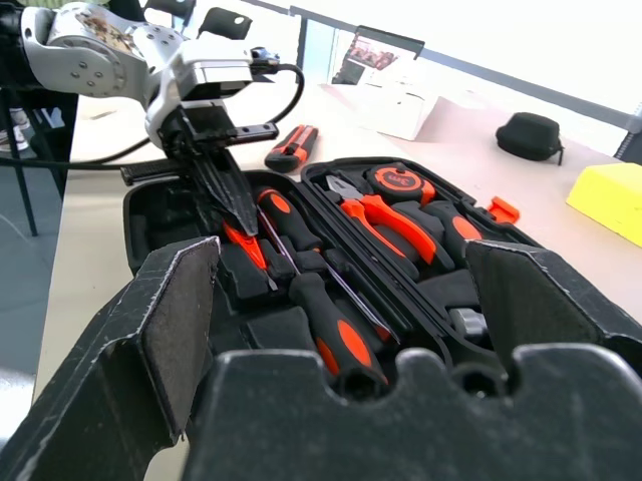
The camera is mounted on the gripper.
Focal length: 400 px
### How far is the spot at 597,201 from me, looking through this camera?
434 mm.

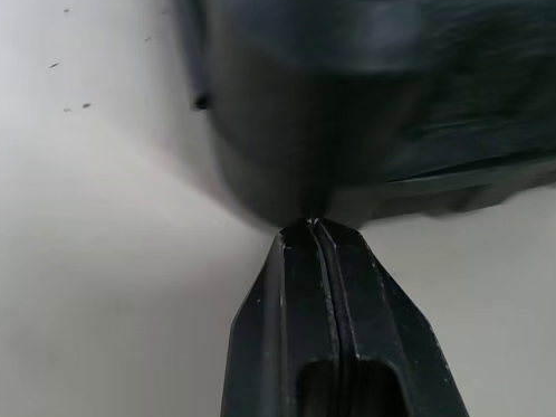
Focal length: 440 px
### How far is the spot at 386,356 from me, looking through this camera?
58 mm.

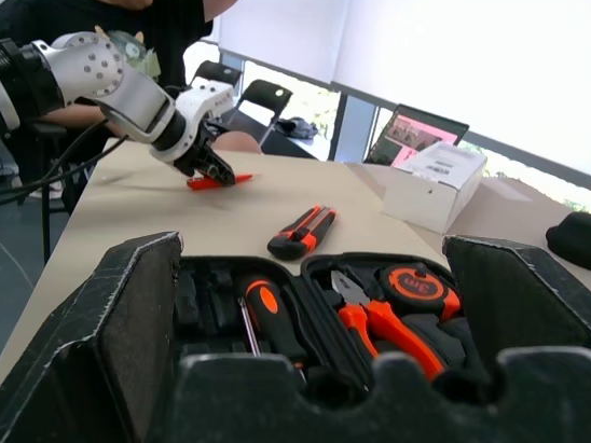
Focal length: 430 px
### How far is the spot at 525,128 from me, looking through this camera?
939 mm.

